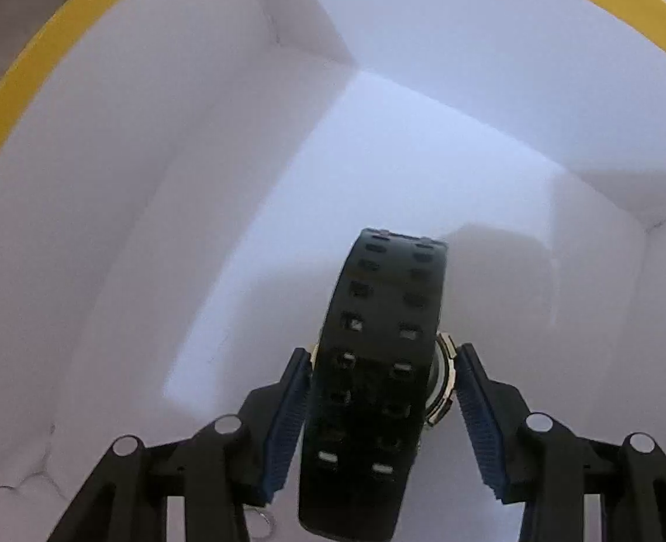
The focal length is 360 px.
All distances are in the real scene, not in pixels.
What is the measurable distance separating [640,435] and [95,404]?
22.6 cm

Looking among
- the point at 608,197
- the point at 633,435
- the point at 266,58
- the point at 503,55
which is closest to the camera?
the point at 633,435

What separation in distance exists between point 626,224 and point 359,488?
173mm

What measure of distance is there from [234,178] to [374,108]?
0.254ft

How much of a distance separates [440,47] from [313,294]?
4.61 inches

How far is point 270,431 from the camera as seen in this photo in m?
0.080

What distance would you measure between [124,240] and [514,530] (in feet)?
0.771

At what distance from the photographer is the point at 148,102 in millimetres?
131

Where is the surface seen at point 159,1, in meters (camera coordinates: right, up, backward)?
(-0.075, 0.105, -0.101)

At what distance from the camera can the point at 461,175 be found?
15.5 centimetres

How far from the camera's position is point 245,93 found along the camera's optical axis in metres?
0.177

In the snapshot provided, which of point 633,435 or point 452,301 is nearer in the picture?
point 633,435

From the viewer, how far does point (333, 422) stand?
0.092 metres

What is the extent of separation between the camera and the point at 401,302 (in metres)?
0.103

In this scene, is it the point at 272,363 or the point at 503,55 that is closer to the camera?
the point at 503,55

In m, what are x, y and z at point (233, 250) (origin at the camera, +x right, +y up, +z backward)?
(-0.046, 0.009, -0.160)

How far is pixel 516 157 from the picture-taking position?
153 mm

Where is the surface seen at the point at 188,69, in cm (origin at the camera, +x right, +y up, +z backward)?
(-7.1, 9.2, -13.9)

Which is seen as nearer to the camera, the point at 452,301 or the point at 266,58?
the point at 452,301

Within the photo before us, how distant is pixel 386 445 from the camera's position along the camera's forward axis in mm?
88

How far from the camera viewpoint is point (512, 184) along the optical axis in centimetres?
15.1

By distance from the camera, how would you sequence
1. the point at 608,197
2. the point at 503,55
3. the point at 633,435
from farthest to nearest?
the point at 608,197
the point at 503,55
the point at 633,435

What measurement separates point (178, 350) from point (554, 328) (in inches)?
6.73
